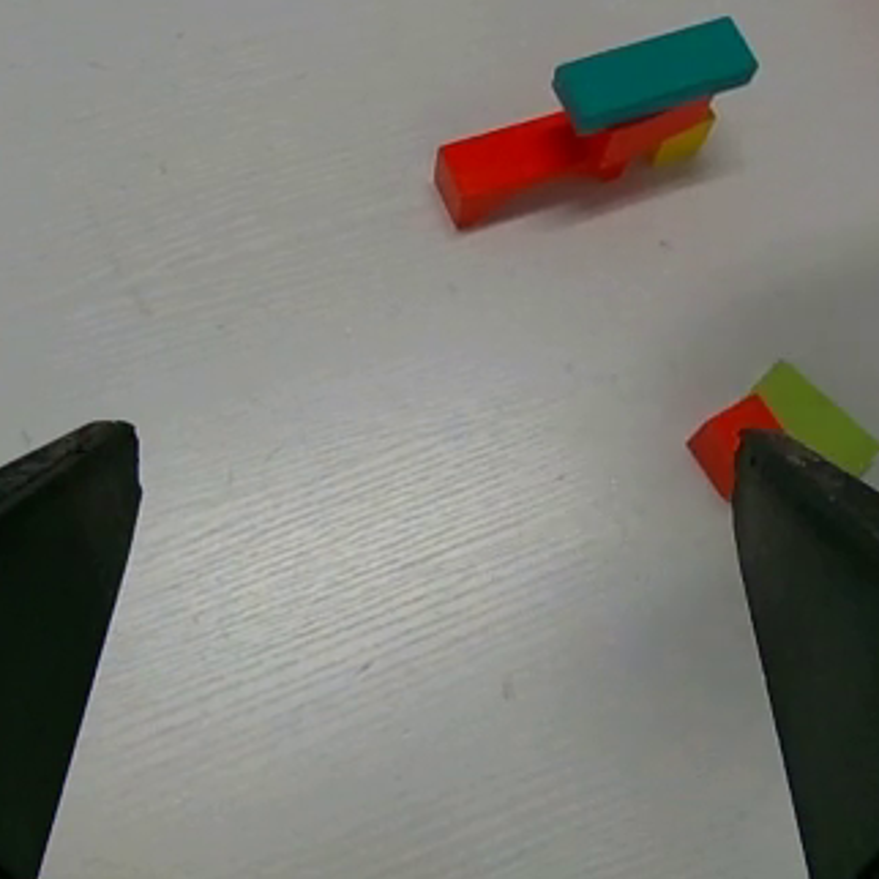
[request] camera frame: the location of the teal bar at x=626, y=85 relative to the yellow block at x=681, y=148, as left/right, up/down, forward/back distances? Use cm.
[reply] 3.0 cm to the left, then 1.5 cm up, then 5.1 cm back
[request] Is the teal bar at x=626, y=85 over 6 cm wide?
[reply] no
